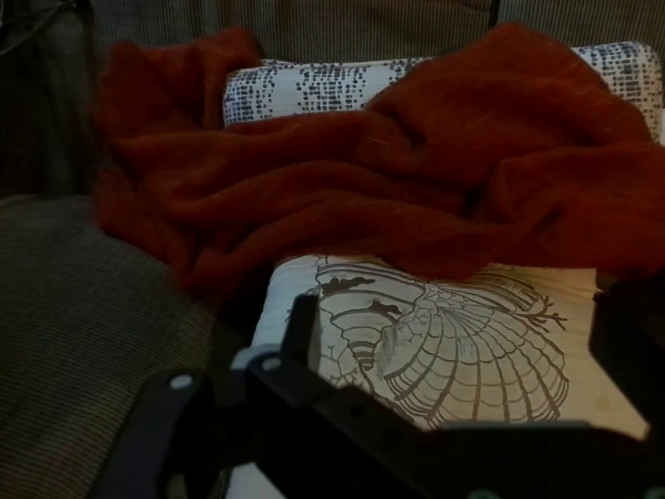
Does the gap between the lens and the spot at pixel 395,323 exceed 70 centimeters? No
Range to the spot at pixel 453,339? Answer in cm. 48.5 centimeters
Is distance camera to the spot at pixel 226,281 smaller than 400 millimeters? No
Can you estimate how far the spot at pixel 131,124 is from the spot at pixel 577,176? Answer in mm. 601 millimeters
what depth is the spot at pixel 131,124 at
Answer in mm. 745 millimeters
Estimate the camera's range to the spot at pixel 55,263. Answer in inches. 28.5 inches
